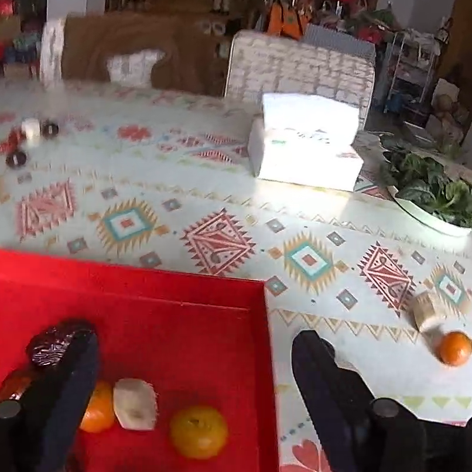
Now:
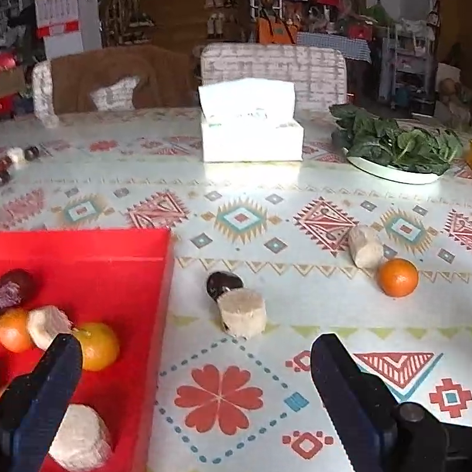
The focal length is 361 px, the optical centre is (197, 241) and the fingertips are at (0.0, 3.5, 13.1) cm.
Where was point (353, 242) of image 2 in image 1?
[418, 306]
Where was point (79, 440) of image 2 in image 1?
out of view
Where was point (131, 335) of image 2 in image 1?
[229, 411]
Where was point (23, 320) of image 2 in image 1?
[106, 399]
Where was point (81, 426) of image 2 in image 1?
out of view
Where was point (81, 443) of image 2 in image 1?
out of view
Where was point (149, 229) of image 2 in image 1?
[240, 281]
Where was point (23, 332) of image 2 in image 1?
[107, 413]
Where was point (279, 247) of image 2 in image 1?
[350, 302]
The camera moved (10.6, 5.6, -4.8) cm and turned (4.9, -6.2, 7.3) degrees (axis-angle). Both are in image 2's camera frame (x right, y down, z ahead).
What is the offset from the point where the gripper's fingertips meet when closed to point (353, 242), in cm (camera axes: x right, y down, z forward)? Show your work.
In image 1: (418, 306)
Lens distortion: too large to triangulate
Depth by eye ≈ 30.7 cm
Right of the camera ≈ 14.2 cm
Down from the camera ≈ 0.1 cm
From the fingertips = (right, down, depth) − fingertips = (14.2, 0.1, 30.7) − (0.0, 3.5, 13.1) = (14.2, -3.4, 17.6) cm
Between the fingers? no
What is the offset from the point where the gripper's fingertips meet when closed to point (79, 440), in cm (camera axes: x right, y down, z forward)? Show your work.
In image 1: out of view, so can't triangulate
Depth by eye ≈ 15.9 cm
Right of the camera ≈ -6.1 cm
Down from the camera ≈ 10.3 cm
From the fingertips = (right, down, depth) − fingertips = (-6.1, 10.3, 15.9) − (0.0, 3.5, 13.1) = (-6.1, 6.8, 2.8) cm
Between the fingers? no
